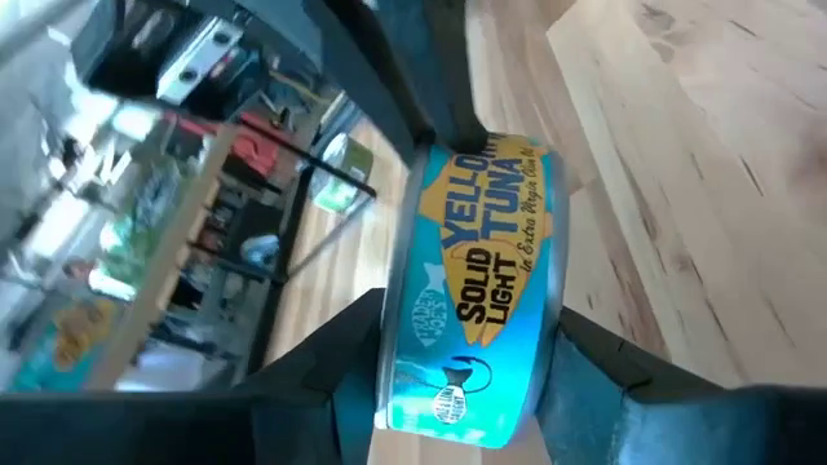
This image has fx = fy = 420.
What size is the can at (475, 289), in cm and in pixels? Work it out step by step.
True size ≈ 6.9 cm
Edges: (447, 440), (504, 136)
Size in the image = √((504 - 447)² + (440 - 136)²) = 309 px
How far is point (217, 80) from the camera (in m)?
0.163
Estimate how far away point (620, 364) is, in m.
0.066
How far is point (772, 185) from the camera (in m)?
0.134
